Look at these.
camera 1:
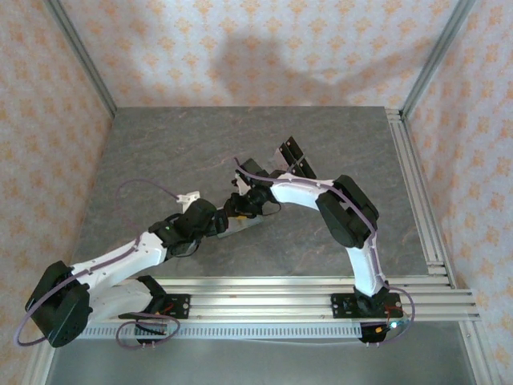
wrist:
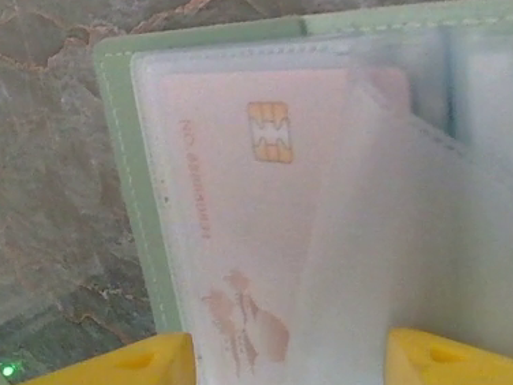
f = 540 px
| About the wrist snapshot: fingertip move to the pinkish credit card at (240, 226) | 0.4 in left; 0.3 in up; 1.1 in forward |
